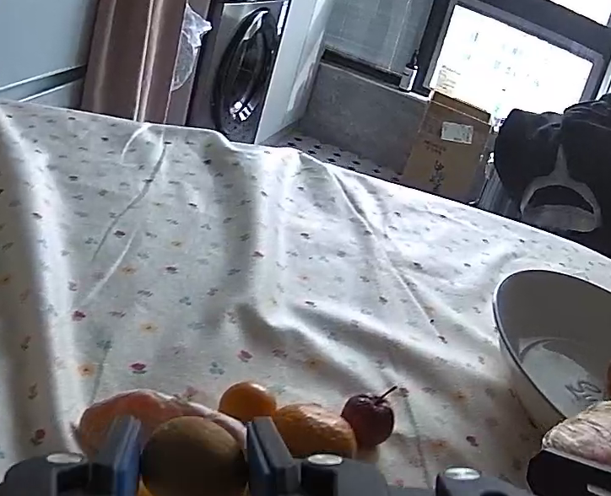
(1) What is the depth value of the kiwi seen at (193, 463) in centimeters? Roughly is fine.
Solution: 13cm.
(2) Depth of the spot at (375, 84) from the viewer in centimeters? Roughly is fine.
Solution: 278cm.
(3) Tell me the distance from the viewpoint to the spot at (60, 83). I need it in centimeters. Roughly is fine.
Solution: 110cm.
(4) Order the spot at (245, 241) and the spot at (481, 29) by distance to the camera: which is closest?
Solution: The spot at (245, 241).
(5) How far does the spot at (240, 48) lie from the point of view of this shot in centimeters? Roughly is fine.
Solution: 180cm.
